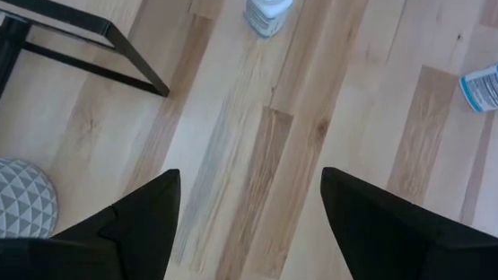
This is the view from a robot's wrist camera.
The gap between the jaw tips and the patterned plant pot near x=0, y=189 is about 27 centimeters.
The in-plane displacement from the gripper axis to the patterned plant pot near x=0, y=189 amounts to 22 centimeters to the left and 9 centimeters down.
